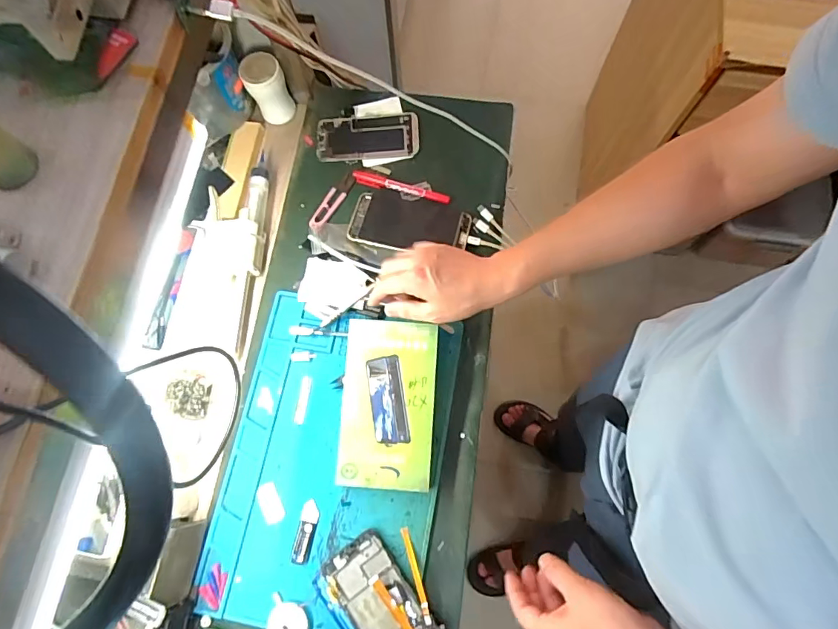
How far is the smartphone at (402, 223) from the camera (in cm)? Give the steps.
Opposite edges: (353, 211), (467, 236)
Physical span parallel to the image plane ≈ 15.6 cm
Apparent span = √((467 - 353)² + (236 - 211)²) = 117 px
Focal length ≈ 460 px
Depth = focal length × physical span / apparent span = 460 × 15.6 / 117 = 61.3 cm
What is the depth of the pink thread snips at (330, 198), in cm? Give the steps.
Opposite edges: (352, 174), (311, 229)
Physical span parallel to the image plane ≈ 9.5 cm
Apparent span = √((352 - 311)² + (229 - 174)²) = 69 px
Depth = focal length × physical span / apparent span = 460 × 9.5 / 69 = 63.3 cm
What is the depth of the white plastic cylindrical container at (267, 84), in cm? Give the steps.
Opposite edges: (250, 52), (286, 123)
Physical span parallel to the image plane ≈ 11.1 cm
Apparent span = √((286 - 250)² + (123 - 52)²) = 80 px
Depth = focal length × physical span / apparent span = 460 × 11.1 / 80 = 63.8 cm
